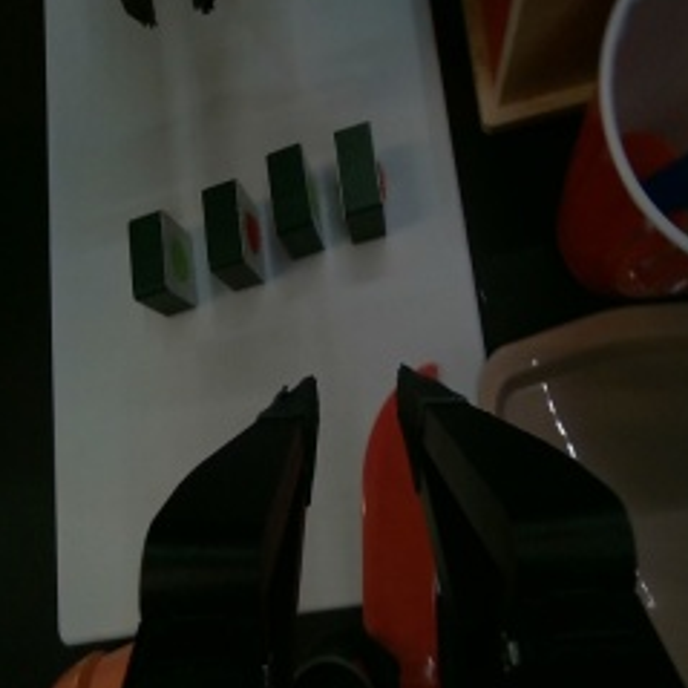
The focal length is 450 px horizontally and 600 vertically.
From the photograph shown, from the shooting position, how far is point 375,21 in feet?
0.924

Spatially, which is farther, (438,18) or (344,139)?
(438,18)

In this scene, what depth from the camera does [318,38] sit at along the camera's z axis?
11.27 inches

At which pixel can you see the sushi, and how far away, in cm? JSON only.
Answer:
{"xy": [292, 200], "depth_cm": 24.0}

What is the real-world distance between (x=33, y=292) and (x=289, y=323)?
18.0 cm

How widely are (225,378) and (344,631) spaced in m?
0.126

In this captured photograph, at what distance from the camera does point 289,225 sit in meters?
0.239

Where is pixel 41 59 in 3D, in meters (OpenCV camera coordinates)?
(-0.218, -0.154, 0.318)

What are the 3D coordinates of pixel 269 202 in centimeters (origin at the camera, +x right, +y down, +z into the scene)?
(-4.6, -6.5, 27.8)

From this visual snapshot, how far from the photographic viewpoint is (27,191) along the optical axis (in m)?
0.306

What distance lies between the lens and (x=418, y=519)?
0.789 ft

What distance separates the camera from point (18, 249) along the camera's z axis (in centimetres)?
30.2

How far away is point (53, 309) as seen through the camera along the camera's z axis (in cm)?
29.2

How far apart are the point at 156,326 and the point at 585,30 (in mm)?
264

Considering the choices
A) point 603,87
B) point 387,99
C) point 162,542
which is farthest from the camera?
point 387,99

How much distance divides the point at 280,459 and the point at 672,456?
22.7cm

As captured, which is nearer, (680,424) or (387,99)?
(680,424)

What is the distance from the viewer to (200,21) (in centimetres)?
30.1
